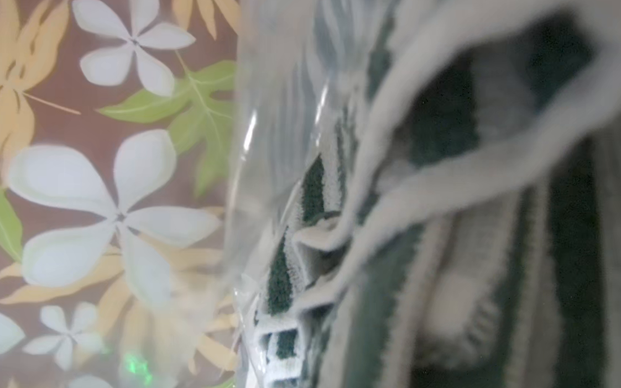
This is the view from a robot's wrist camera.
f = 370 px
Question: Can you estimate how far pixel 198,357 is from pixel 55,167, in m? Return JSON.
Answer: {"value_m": 0.345}

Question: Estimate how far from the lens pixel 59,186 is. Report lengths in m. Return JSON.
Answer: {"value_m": 0.547}

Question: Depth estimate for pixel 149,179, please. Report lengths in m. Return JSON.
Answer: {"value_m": 0.577}

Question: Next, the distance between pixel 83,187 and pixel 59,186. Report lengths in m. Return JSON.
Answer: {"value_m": 0.027}

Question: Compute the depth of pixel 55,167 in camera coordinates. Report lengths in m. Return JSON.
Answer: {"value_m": 0.542}

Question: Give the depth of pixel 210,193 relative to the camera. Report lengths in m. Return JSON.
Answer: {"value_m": 0.606}

